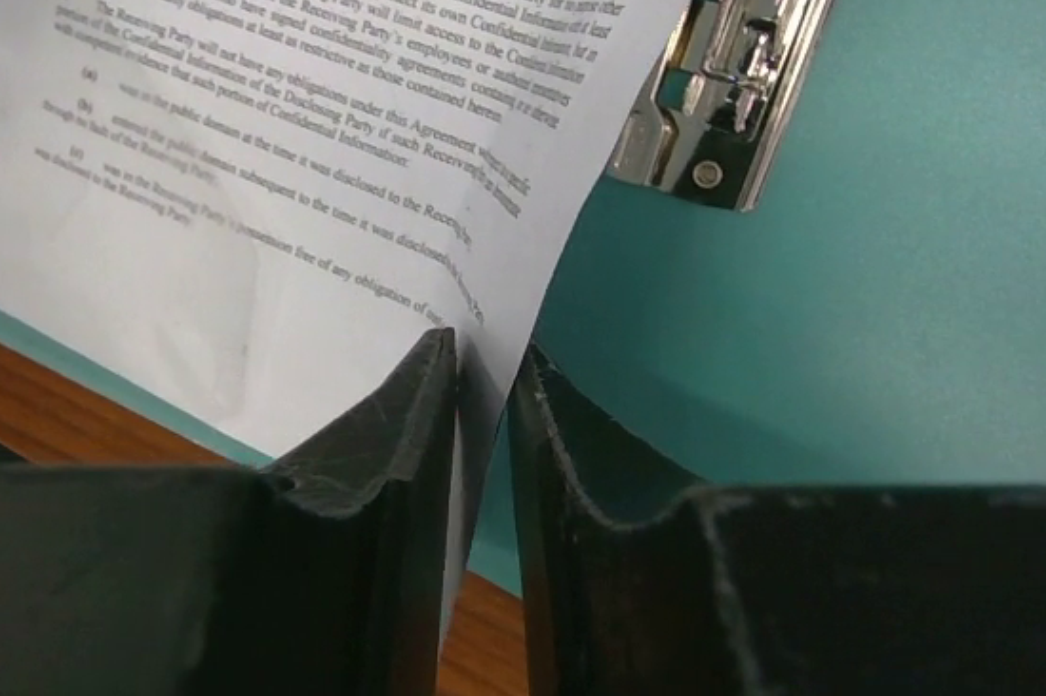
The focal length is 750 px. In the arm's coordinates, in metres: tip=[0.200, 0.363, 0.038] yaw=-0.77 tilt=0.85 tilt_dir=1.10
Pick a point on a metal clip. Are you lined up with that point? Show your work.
Metal clip: pixel (708, 118)
Spot straight below the gripper: (483, 336)
Offset right in the picture ≈ 0.041 m
Offset up in the picture ≈ 0.043 m
Picture right, in the arm's axes = (cos(yaw), sin(yaw)) = (cos(-0.77), sin(-0.77)) = (0.718, -0.696)
Picture up, in the arm's axes = (-sin(yaw), cos(yaw)) = (0.696, 0.718)
Move = offset right × picture right + offset up × picture up = 0.041 × (0.718, -0.696) + 0.043 × (0.696, 0.718) = (0.059, 0.002) m
New position = tip + move = (0.200, 0.363) + (0.059, 0.002) = (0.259, 0.365) m
Distance to move = √(0.059² + 0.002²) = 0.059 m
Lined up (within 0.02 m)? 0.059 ≥ 0.02, so no
